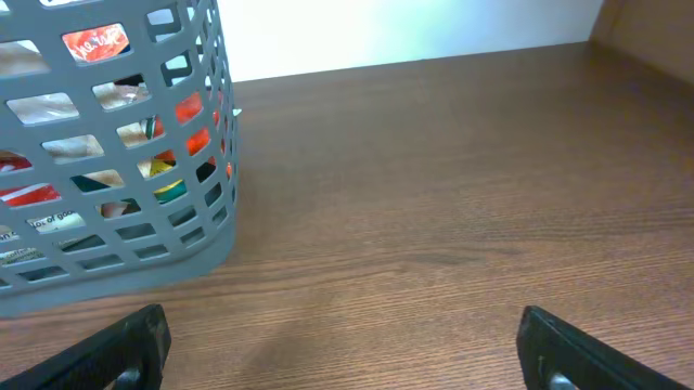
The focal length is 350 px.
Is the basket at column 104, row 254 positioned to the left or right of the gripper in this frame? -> Left.
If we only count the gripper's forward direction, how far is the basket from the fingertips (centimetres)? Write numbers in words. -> Thirteen centimetres.
